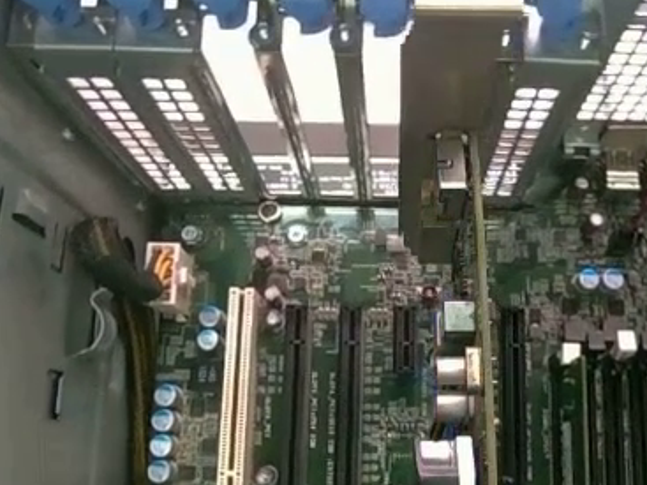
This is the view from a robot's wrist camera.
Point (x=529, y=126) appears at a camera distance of 20.8 cm.
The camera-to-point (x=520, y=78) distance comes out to 18.3 cm.
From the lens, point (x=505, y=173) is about 24.5 cm away.
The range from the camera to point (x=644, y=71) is 21.2 cm.
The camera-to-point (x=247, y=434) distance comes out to 25.1 cm.
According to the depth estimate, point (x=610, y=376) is 24.8 cm from the camera.
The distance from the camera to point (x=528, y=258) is 27.0 cm.
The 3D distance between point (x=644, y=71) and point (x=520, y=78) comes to 5.7 cm.
